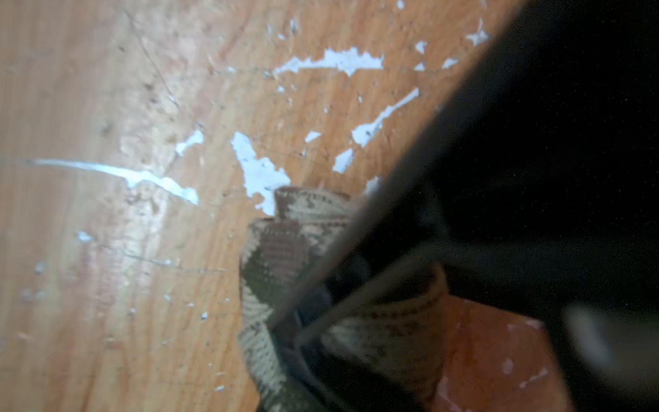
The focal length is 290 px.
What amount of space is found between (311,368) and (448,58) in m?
0.104

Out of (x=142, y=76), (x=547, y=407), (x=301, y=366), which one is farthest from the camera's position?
(x=547, y=407)

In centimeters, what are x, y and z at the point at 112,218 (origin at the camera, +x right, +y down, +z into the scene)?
(-7.2, 0.4, 9.4)

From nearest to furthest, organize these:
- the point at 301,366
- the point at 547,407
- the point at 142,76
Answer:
the point at 301,366 → the point at 142,76 → the point at 547,407

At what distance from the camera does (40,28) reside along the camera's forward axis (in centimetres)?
8.4

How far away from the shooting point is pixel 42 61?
3.35 inches

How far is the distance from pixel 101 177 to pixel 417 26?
4.61 inches

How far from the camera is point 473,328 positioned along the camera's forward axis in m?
0.123

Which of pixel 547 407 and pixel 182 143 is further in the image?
pixel 547 407

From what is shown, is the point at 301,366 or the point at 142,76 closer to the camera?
the point at 301,366

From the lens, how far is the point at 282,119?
3.90 inches

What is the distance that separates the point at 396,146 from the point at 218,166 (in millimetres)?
64

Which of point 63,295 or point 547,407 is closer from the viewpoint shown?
point 63,295

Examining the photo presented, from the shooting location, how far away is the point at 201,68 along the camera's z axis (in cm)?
9.3

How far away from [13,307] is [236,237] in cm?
7.5

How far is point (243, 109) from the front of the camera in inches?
3.80

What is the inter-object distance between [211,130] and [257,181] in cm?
2.2

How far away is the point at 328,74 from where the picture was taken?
0.100 m

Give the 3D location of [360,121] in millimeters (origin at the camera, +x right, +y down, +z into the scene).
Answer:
(11, -28, 104)

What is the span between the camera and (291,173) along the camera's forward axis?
0.102m

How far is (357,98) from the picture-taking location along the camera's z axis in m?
0.102

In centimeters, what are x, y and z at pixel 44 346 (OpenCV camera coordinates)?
(-9.7, 4.4, 9.6)
